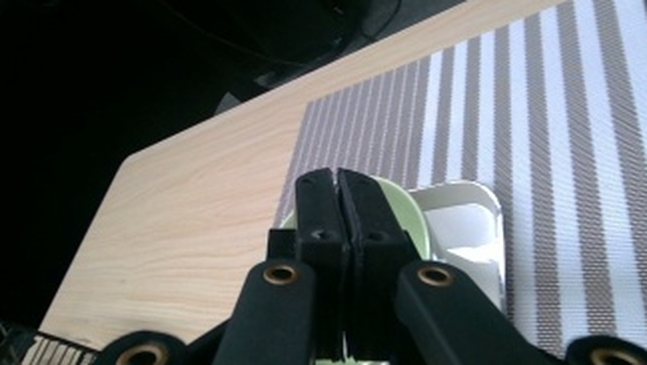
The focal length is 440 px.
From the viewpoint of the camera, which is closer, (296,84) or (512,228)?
(512,228)

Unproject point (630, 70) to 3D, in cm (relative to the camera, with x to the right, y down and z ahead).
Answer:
(18.7, -6.9, 27.8)

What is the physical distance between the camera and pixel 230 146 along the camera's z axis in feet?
1.854

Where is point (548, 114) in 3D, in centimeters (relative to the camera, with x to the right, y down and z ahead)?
(14.8, -4.5, 29.8)

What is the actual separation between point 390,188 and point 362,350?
0.182 m

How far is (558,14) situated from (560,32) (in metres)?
0.020

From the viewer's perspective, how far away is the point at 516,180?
28.8 centimetres

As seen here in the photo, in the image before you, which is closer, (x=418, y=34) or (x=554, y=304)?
(x=554, y=304)

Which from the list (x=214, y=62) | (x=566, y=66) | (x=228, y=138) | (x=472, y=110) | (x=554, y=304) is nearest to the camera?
(x=554, y=304)

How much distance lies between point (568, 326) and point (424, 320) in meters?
0.206

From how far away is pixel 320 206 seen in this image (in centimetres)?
9.3

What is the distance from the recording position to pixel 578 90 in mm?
294

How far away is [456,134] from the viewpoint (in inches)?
13.30

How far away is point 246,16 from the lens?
1.587 metres

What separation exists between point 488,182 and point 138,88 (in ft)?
4.696

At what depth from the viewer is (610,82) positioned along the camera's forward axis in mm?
282

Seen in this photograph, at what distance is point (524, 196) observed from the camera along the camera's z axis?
0.917ft

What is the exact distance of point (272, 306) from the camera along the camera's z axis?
0.063 m

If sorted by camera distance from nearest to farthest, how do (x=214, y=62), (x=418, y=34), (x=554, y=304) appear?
(x=554, y=304), (x=418, y=34), (x=214, y=62)

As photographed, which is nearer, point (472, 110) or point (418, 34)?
point (472, 110)

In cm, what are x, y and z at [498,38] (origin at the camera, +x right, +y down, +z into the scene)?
(14.1, -11.7, 36.1)

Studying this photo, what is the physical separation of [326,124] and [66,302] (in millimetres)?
514

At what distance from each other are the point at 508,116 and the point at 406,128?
8.4 centimetres
